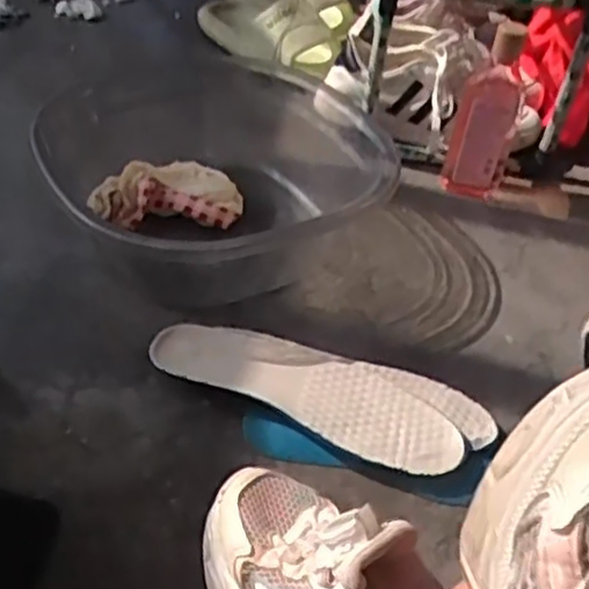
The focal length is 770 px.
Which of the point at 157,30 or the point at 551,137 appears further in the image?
the point at 157,30

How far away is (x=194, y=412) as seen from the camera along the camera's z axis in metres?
0.580

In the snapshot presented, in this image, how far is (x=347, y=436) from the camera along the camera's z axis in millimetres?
548

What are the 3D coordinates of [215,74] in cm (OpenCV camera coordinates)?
(-8.2, -22.7, 79.7)

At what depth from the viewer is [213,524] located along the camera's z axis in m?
0.477

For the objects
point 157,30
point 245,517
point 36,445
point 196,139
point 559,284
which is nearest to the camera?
point 245,517

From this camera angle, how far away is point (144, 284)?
657mm

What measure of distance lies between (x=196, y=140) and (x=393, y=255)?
0.818 feet

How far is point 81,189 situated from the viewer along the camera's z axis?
2.625 feet

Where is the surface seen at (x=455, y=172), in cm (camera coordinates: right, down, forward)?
(16.6, -12.7, 81.0)

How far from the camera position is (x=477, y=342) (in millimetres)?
668

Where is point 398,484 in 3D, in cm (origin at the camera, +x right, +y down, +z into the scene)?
(7.3, 13.3, 54.4)

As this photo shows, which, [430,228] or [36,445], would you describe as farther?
[430,228]

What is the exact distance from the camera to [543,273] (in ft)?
2.430

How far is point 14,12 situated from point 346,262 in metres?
0.610

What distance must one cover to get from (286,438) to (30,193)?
1.185ft

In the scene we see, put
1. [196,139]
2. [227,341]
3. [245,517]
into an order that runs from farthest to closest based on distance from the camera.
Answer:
[196,139]
[227,341]
[245,517]

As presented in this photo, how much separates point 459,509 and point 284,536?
142 mm

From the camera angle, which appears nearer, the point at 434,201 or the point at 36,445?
the point at 36,445

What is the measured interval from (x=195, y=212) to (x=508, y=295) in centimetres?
30.0

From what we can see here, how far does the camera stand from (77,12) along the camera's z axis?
1036 millimetres

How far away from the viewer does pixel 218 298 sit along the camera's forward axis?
2.173 feet

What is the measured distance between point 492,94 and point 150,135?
34.0 centimetres
